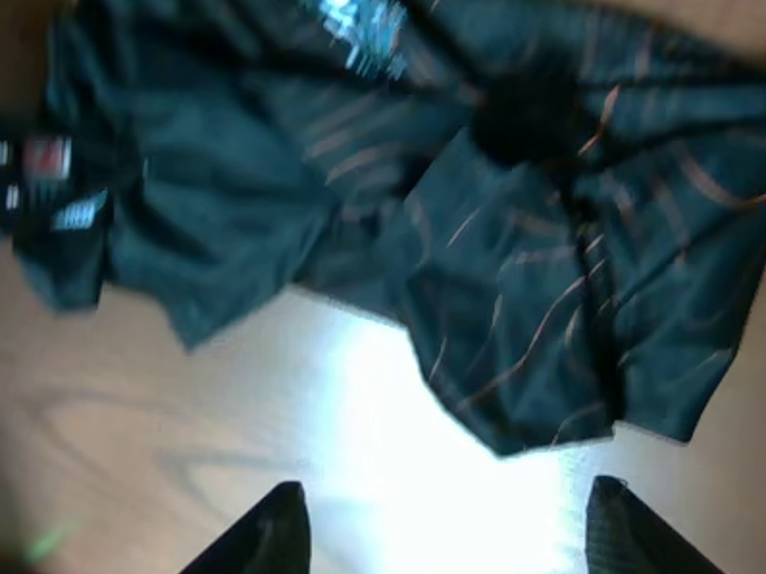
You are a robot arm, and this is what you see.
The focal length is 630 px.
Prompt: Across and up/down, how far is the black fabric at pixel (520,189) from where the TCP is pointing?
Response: Right 3.2 centimeters and up 0.2 centimeters.

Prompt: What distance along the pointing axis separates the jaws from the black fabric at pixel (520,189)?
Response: Approx. 19.5 centimeters.

